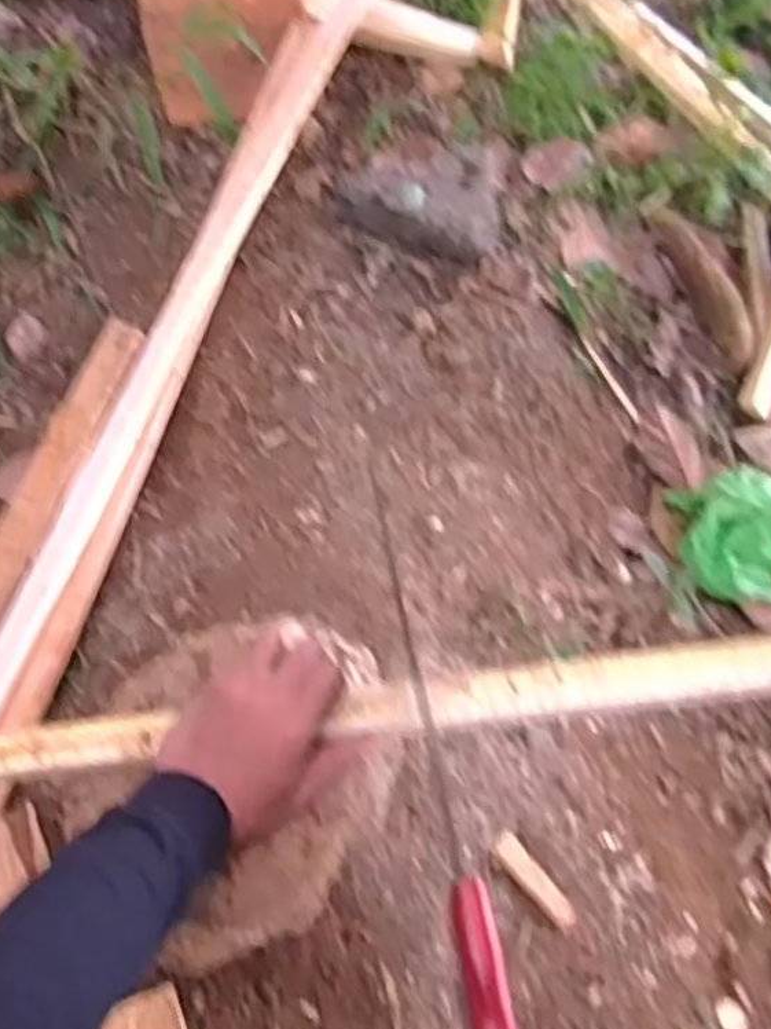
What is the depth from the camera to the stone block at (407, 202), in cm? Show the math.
Opposite edges: (335, 185), (501, 230)
Real size across the line of sight ~ 18.4 cm
Apparent size = sqrt((501 - 335)**2 + (230 - 185)**2) = 172 px
Focal length ~ 950 px
Depth = focal length * real size / apparent size = 950 * 18.4 / 172 = 101.6 cm
